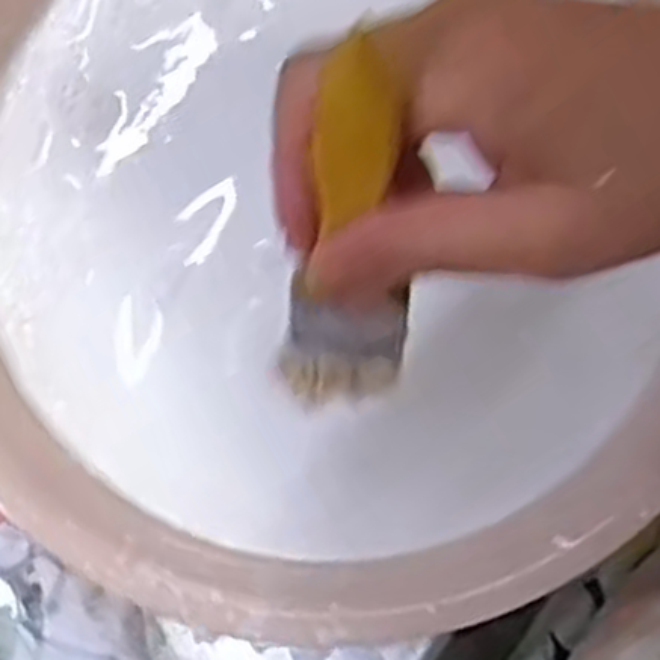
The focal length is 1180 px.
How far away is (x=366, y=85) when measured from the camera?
262mm

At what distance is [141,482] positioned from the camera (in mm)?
445

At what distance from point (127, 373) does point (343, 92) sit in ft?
0.690

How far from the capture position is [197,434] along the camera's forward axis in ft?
1.455

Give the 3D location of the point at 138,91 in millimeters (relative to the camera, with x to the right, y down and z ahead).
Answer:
(-74, -92, 448)

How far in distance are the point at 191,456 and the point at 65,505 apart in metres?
0.058

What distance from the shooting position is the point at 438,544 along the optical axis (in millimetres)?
417

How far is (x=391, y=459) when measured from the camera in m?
0.422

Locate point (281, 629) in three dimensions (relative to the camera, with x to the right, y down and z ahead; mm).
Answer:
(-16, 97, 385)

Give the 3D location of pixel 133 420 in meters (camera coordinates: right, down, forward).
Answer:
(-0.075, 0.034, 0.445)

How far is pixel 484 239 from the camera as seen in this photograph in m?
0.281

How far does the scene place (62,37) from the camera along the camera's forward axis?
1.477ft

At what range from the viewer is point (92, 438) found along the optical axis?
44.4 cm

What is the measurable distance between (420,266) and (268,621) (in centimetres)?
15.0

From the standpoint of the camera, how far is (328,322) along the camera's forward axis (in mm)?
343

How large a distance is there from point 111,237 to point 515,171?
20.4 centimetres

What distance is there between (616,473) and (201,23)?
0.230 meters
